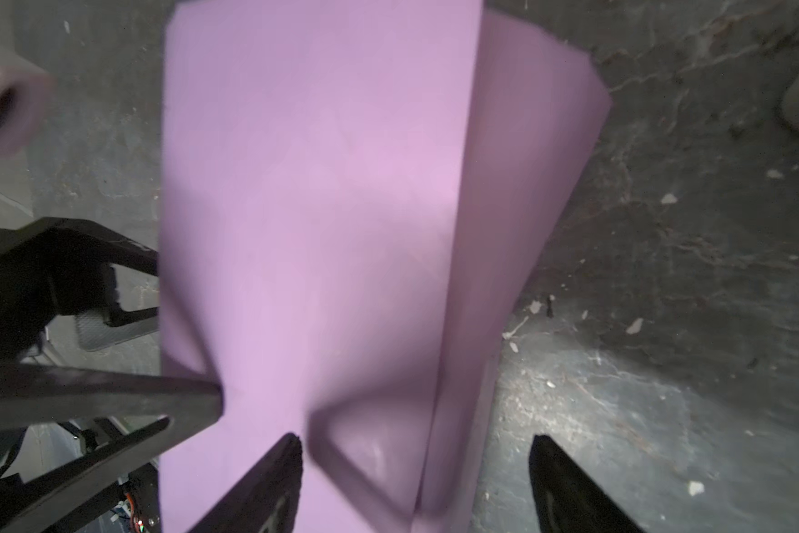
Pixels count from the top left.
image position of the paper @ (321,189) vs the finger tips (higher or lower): higher
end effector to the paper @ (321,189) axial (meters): 0.009
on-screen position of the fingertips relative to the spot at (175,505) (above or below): above
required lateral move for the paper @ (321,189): left
